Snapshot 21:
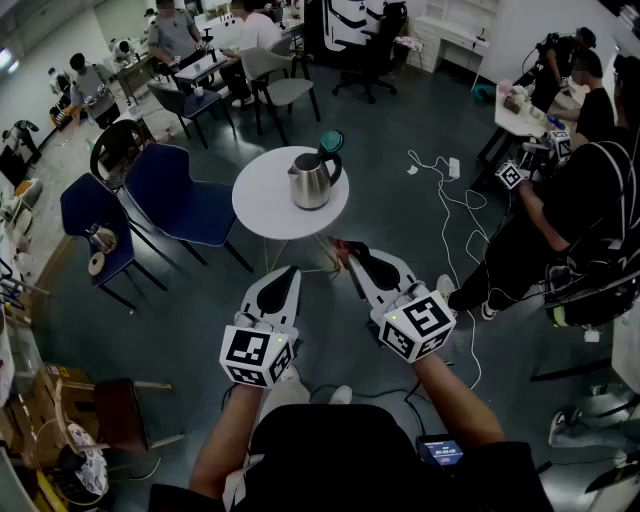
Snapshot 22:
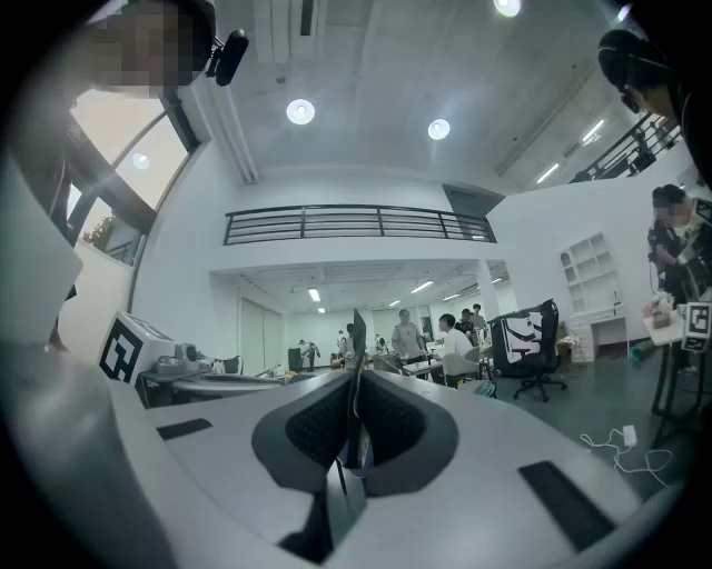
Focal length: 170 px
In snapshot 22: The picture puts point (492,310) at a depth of 3.18 m.
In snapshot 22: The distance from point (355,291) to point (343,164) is 3.89 m.
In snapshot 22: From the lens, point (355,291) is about 5.78 m away.
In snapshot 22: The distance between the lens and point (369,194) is 3.93 m.
